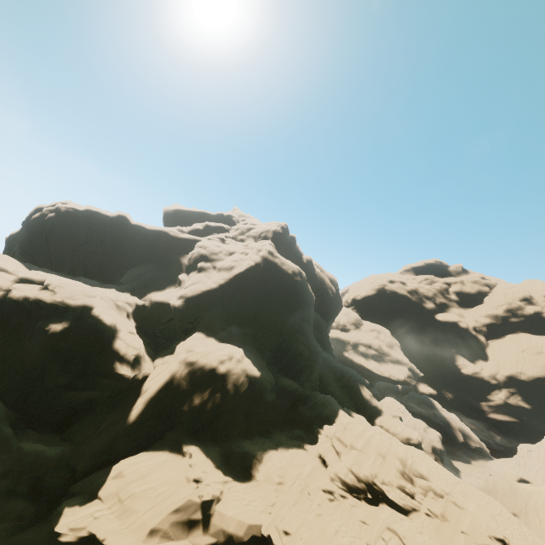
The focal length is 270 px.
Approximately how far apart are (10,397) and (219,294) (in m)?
22.0

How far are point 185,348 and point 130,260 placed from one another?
85.0 feet

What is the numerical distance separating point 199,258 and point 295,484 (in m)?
32.2

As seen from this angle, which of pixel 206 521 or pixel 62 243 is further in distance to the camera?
pixel 62 243

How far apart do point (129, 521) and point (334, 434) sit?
16.9 metres

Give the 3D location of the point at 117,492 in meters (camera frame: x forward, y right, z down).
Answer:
(17.36, -9.90, 14.02)

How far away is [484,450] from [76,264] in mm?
104160

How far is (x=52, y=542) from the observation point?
16.1 metres

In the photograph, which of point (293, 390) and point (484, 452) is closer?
point (293, 390)

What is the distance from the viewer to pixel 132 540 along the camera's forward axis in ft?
49.2

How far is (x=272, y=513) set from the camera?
18141 millimetres

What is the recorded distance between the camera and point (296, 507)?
1847cm

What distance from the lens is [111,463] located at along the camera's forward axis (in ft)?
66.3

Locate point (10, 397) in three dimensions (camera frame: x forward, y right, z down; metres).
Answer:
(22.03, -21.17, 10.09)

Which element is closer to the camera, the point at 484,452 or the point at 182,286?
the point at 182,286

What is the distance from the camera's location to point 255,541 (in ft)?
54.9

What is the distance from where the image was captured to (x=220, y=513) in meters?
17.3

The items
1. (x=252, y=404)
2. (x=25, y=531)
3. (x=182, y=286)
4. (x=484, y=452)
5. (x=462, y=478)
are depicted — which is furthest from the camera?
(x=484, y=452)

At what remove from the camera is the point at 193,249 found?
47125 mm

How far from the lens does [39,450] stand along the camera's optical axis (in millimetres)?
19641

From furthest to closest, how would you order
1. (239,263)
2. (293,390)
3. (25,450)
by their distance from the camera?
(239,263) → (293,390) → (25,450)

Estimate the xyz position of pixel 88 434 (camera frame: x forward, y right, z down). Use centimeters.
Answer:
(2366, -1600, 1408)

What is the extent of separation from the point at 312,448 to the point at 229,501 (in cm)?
928
